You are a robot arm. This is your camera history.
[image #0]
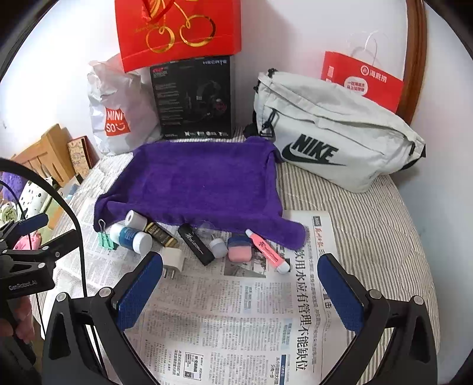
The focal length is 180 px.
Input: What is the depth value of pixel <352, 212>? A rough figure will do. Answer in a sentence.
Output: Pixel <352, 212> is at a depth of 0.31m.
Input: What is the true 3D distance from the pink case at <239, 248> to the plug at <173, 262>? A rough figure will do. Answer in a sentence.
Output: From the pink case at <239, 248> to the plug at <173, 262> it is 0.10m.
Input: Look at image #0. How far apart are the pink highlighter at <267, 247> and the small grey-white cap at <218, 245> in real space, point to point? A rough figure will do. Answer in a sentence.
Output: The actual distance between the pink highlighter at <267, 247> and the small grey-white cap at <218, 245> is close to 0.07m.
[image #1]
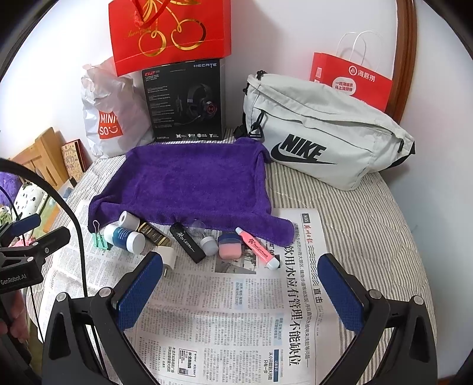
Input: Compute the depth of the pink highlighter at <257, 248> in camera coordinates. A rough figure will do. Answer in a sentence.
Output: The camera is separated from the pink highlighter at <257, 248> by 0.26m.
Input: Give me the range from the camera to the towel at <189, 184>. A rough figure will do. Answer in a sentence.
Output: The range from the camera to the towel at <189, 184> is 0.37m.
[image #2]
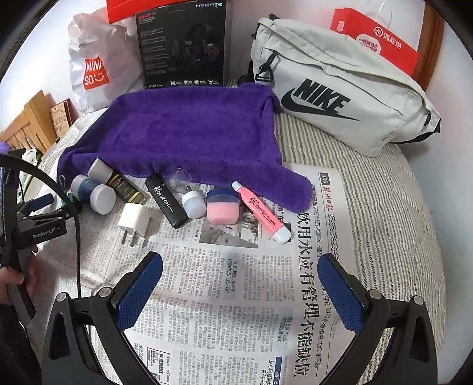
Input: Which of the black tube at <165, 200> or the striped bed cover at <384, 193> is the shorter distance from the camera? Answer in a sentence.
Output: Comparing the black tube at <165, 200> with the striped bed cover at <384, 193>, the nearer to the camera is the black tube.
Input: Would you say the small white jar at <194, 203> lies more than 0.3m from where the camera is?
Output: No.
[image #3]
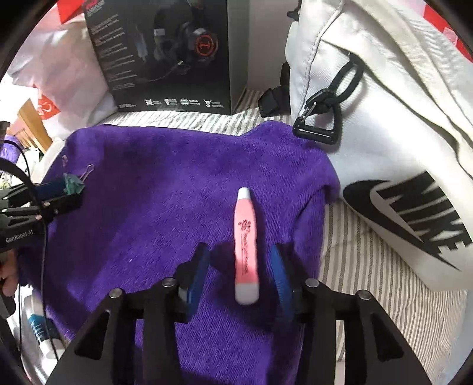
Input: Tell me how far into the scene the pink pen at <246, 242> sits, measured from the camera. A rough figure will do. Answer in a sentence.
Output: The distance between the lens and the pink pen at <246, 242> is 0.12m.
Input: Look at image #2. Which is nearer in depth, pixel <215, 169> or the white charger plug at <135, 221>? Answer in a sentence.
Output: Depth-wise, of pixel <215, 169> and the white charger plug at <135, 221>, the nearer is the white charger plug at <135, 221>.
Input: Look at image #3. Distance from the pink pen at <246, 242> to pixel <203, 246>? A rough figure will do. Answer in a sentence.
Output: Measured point to point, pixel <203, 246> and the pink pen at <246, 242> are 0.03m apart.
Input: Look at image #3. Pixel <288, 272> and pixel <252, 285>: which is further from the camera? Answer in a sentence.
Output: From the camera's viewpoint, the farther of pixel <288, 272> and pixel <252, 285> is pixel <252, 285>.
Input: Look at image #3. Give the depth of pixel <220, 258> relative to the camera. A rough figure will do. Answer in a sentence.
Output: In camera coordinates, pixel <220, 258> has a depth of 0.13m.
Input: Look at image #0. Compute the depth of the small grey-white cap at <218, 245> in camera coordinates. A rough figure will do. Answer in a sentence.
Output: The distance from the camera to the small grey-white cap at <218, 245> is 0.25m.
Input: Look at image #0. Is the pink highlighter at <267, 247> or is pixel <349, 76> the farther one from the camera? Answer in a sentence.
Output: Of the two, the pink highlighter at <267, 247> and pixel <349, 76>, the farther is pixel <349, 76>.
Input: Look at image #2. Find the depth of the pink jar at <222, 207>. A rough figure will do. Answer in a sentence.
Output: The pink jar at <222, 207> has a depth from the camera of 0.19m.
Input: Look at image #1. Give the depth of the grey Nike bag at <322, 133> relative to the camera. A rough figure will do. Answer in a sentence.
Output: Along the camera's viewing axis, the grey Nike bag at <322, 133> is 0.32m out.
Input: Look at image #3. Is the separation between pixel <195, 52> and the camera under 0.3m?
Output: Yes.
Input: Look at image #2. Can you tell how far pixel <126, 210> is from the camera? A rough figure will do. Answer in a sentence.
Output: Pixel <126, 210> appears at a camera distance of 0.17m.
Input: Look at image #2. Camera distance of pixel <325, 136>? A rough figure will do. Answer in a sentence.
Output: The camera is separated from pixel <325, 136> by 0.30m.
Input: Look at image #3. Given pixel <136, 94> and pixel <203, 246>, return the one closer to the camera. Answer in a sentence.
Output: Of pixel <136, 94> and pixel <203, 246>, the lower depth value goes to pixel <203, 246>.
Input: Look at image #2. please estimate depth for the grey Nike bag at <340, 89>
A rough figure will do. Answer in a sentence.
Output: The grey Nike bag at <340, 89> lies at roughly 0.22m from the camera.
